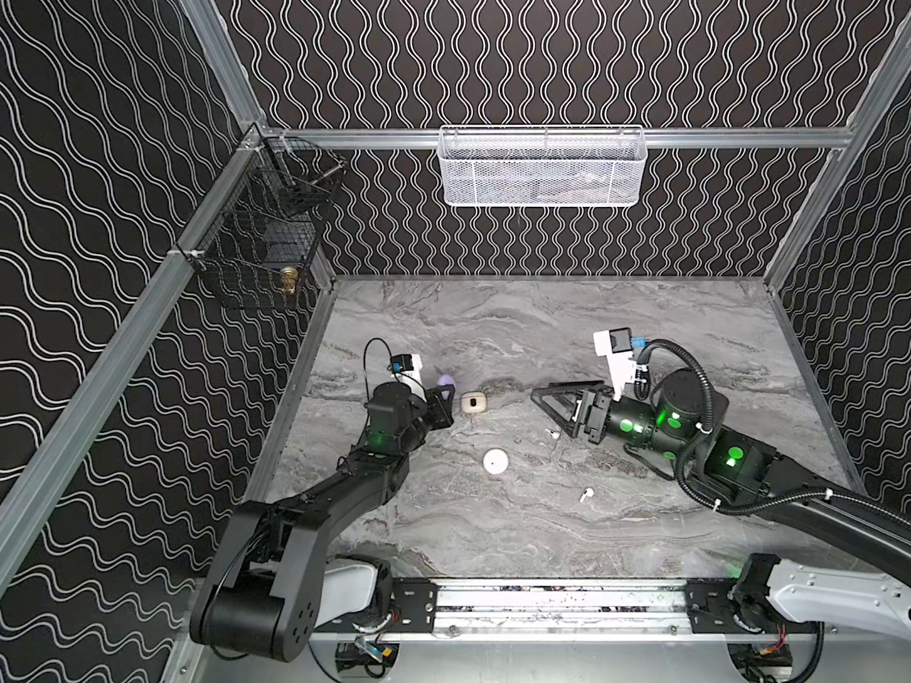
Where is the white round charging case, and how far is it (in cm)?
(495, 461), 90.1 cm
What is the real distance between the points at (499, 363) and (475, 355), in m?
0.06
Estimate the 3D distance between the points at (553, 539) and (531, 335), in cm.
46.1
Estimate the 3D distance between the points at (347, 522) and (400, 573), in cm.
30.9
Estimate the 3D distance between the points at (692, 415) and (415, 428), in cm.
45.0
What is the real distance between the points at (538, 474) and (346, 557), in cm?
36.9
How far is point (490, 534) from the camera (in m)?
0.84
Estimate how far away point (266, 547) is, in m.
0.47
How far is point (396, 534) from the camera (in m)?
0.84
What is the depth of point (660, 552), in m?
0.82
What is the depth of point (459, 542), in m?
0.83
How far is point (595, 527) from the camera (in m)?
0.84
